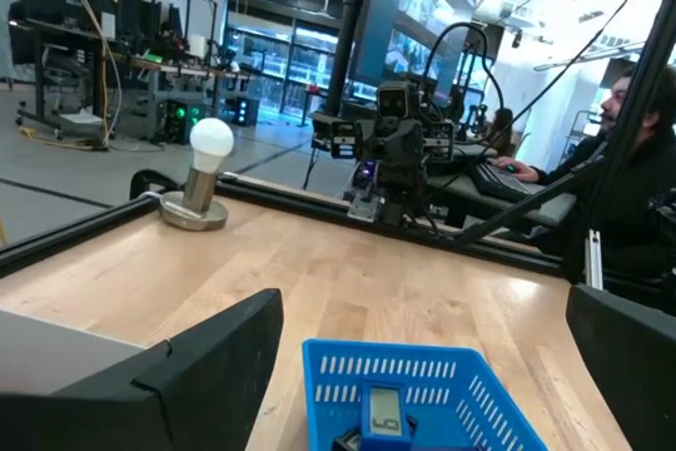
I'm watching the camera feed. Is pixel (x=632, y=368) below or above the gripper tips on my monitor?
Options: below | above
below

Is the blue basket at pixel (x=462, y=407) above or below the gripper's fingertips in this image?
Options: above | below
below

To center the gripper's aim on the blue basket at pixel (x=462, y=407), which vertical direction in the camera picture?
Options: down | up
down

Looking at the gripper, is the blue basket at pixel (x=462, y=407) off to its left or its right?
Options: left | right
right

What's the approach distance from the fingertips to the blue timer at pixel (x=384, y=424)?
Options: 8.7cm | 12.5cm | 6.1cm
12.5cm

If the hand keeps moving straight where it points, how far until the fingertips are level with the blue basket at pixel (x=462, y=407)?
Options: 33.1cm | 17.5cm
17.5cm

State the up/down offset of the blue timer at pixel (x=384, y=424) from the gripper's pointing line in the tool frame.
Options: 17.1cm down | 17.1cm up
17.1cm down

